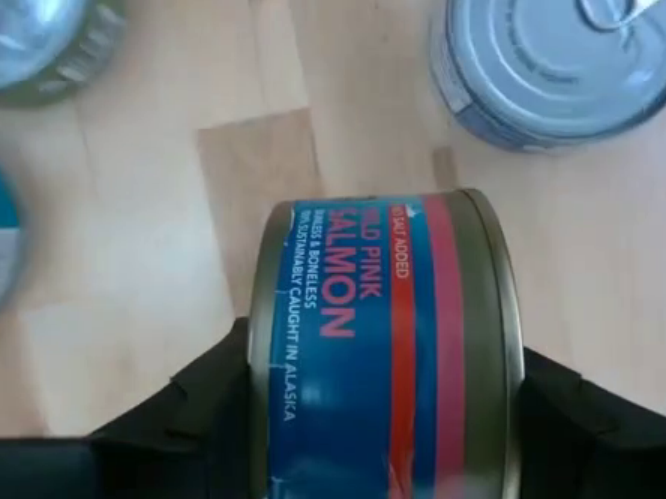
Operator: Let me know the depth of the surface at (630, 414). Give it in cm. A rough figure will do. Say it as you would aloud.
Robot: six centimetres
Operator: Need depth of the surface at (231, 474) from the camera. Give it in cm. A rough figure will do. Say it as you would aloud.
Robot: seven centimetres
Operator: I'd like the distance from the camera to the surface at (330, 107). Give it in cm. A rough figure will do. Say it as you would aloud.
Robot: nineteen centimetres
